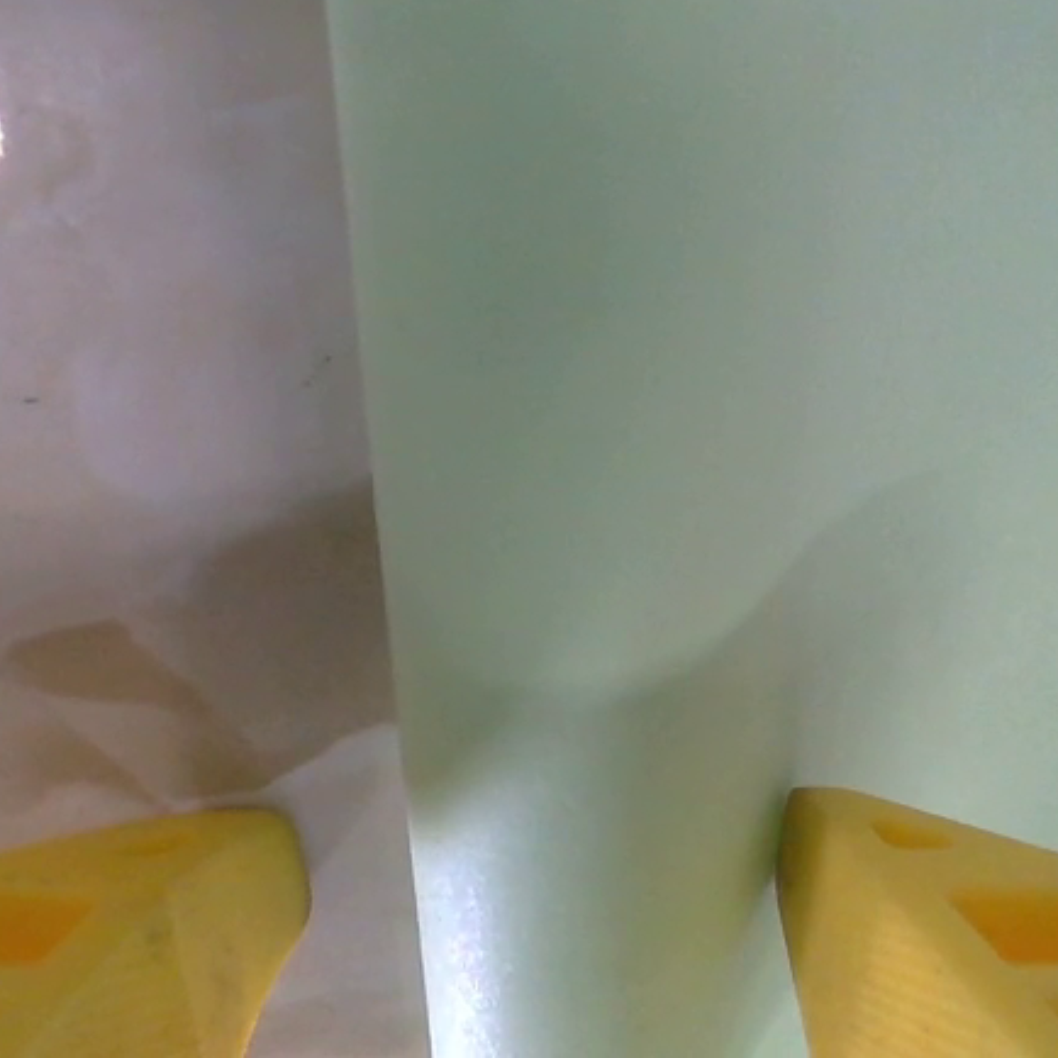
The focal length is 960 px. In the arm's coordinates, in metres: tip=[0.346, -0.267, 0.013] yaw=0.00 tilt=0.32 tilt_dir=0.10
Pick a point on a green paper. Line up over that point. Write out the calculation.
Green paper: pixel (808, 230)
Going straight down, the gripper lands at: (521, 831)
Offset right in the picture ≈ 0.024 m
Offset up in the picture ≈ 0.057 m
Picture right, in the arm's axes = (cos(yaw), sin(yaw)) = (cos(0.00), sin(0.00)) = (1.000, 0.000)
Picture up, in the arm's axes = (-sin(yaw), cos(yaw)) = (0.000, 1.000)
Move = offset right * picture right + offset up * picture up = 0.024 * (1.000, 0.000) + 0.057 * (0.000, 1.000) = (0.024, 0.057) m
Target = tip + move = (0.346, -0.267) + (0.024, 0.057) = (0.370, -0.210) m
Distance to move = sqrt(0.024^2 + 0.057^2) = 0.062 m
Lined up before moving (within 0.02 m)? 0.062 >= 0.02, so no
